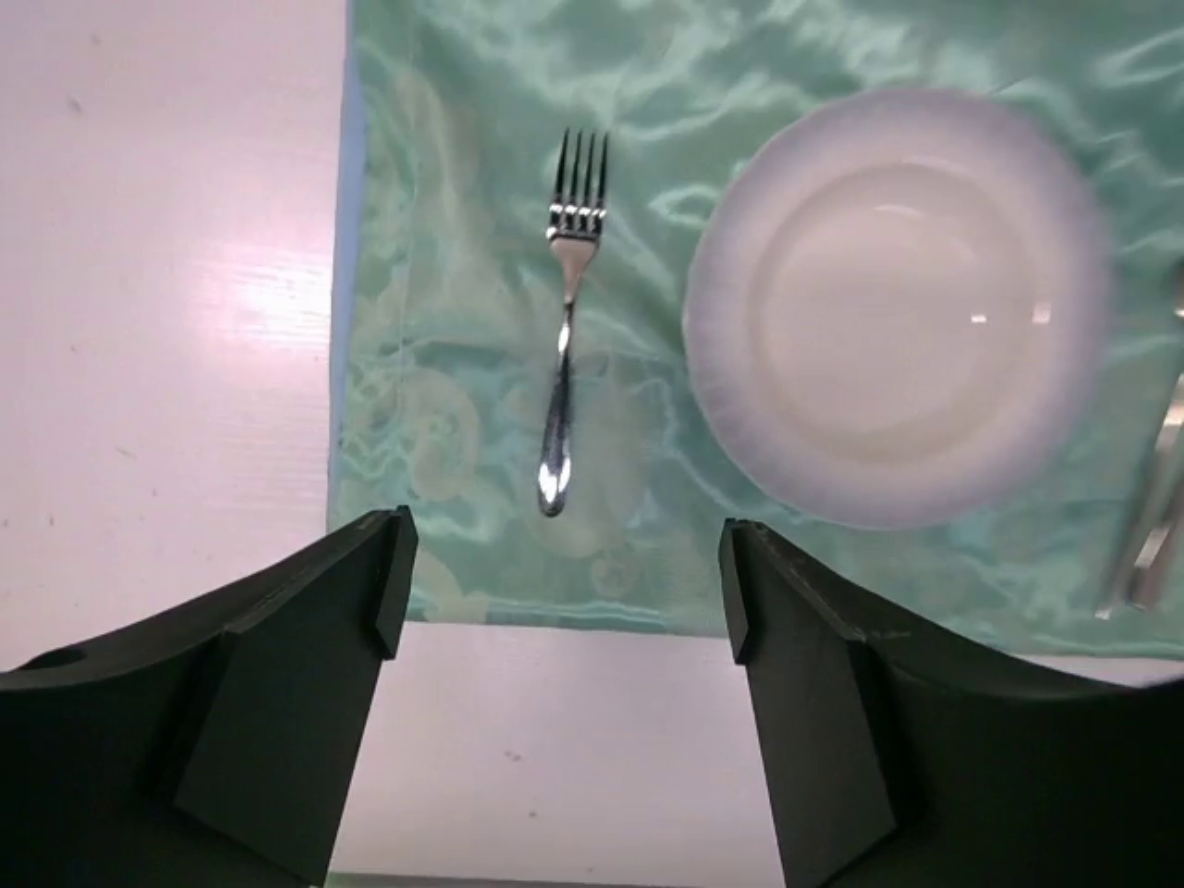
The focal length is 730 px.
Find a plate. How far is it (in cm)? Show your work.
Pixel: (901, 282)
Edges: (866, 525), (928, 89)
Span in the image = √((928 − 866)² + (525 − 89)²) = 440 px
Physical span ≈ 21.2 cm
Depth = focal length × physical span ÷ span in the image = 730 × 21.2 ÷ 440 = 35.2 cm
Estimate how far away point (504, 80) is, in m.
0.345
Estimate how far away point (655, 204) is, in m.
0.358
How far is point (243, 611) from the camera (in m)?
0.092
